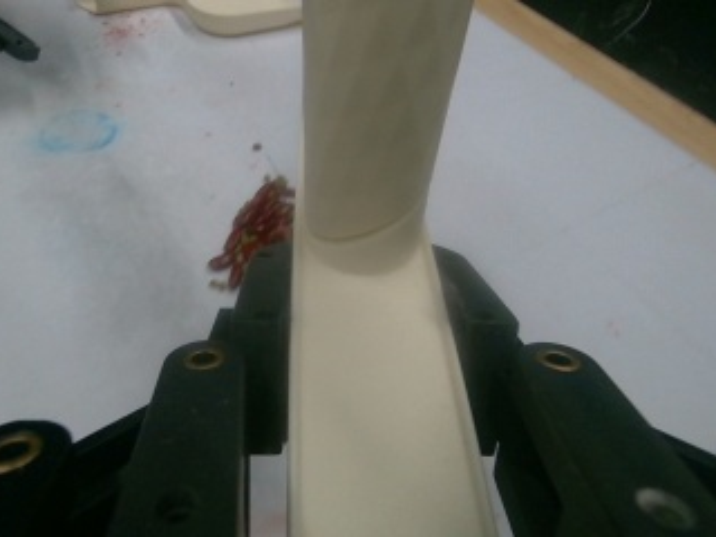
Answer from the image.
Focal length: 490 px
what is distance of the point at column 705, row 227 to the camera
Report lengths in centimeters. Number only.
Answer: 34.0
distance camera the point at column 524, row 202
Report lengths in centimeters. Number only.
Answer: 32.8
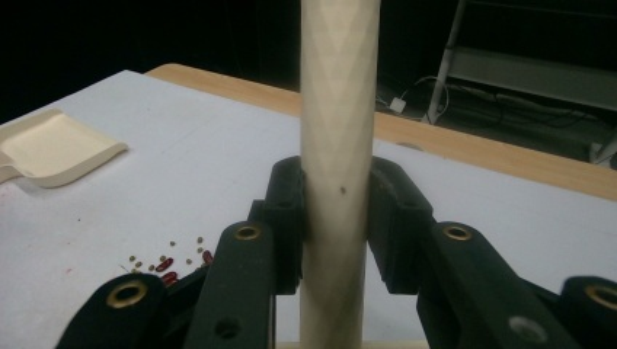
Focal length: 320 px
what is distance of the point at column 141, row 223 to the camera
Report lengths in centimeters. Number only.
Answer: 31.6
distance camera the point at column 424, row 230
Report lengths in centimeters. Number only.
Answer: 7.6
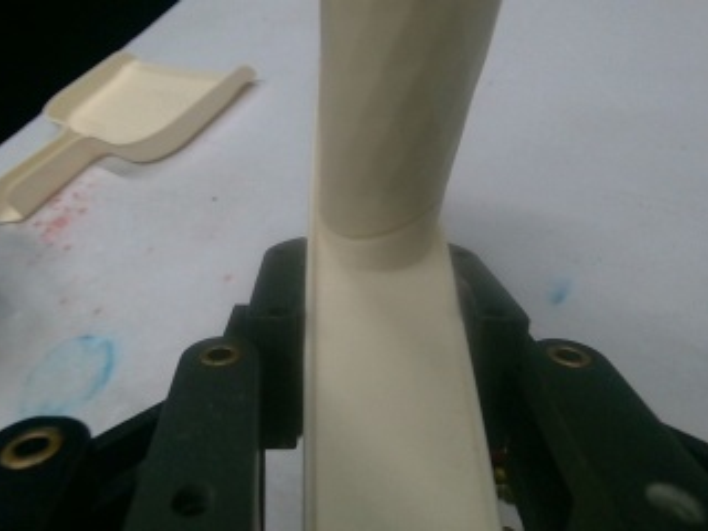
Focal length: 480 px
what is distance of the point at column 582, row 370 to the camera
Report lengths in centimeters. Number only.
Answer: 7.0
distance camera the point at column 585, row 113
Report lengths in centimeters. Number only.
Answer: 22.4
